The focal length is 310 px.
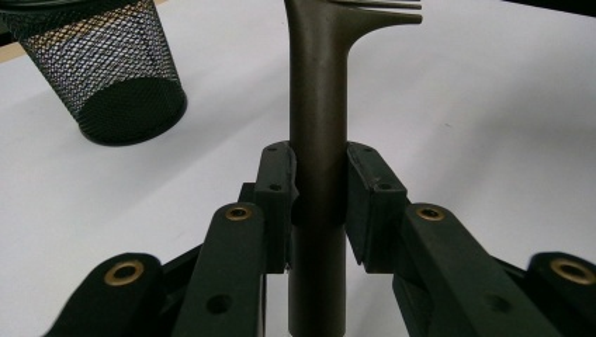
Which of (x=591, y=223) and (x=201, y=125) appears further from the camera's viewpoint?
(x=201, y=125)

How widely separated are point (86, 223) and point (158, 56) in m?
0.114

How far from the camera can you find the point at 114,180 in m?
0.199

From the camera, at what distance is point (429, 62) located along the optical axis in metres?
0.291

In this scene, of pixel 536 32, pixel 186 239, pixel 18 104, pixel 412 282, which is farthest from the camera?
pixel 536 32

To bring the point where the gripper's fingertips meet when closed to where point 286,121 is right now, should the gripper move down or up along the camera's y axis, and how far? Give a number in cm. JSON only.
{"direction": "up", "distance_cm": 4.2}

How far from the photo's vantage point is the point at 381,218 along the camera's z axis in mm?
77

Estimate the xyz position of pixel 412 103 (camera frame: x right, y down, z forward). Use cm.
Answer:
(9.5, -5.3, 24.9)

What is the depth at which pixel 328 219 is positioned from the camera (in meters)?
0.093

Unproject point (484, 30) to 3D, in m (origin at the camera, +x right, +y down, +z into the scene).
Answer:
(0.209, -0.154, 0.336)

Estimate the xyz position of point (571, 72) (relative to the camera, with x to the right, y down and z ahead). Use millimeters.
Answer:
(254, -88, 279)

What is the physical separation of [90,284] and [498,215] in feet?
0.652

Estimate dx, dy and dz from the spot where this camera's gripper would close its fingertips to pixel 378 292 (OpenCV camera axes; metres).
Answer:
(0.030, 0.055, 0.036)

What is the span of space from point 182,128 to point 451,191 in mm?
194

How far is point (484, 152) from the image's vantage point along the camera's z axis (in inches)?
8.35

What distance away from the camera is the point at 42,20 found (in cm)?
15.5

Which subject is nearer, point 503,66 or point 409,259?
point 409,259

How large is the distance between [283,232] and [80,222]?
6.32 inches

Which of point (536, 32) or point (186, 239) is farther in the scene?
point (536, 32)

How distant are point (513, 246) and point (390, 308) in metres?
0.081

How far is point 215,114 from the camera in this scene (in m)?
0.242

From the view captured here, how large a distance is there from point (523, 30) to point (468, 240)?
0.387 meters

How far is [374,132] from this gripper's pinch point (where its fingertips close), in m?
0.127

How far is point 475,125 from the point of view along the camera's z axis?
0.231 metres

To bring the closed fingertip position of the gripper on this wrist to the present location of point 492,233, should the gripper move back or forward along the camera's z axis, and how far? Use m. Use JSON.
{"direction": "forward", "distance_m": 0.057}

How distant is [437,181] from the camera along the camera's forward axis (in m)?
0.195

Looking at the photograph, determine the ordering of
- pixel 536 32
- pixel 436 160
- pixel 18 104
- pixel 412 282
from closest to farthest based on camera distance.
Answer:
pixel 412 282
pixel 436 160
pixel 18 104
pixel 536 32
